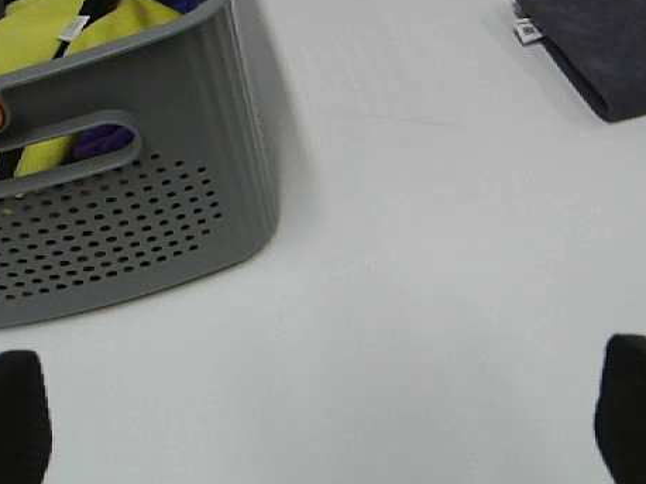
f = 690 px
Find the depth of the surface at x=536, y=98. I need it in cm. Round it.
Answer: 51
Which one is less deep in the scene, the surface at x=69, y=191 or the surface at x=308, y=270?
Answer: surface at x=69, y=191
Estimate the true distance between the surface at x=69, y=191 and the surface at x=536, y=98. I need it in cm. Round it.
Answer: 34
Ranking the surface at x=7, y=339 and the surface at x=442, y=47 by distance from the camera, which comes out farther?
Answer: surface at x=442, y=47
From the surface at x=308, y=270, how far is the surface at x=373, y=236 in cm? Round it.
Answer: 5
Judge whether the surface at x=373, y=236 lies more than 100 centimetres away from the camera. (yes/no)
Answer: no
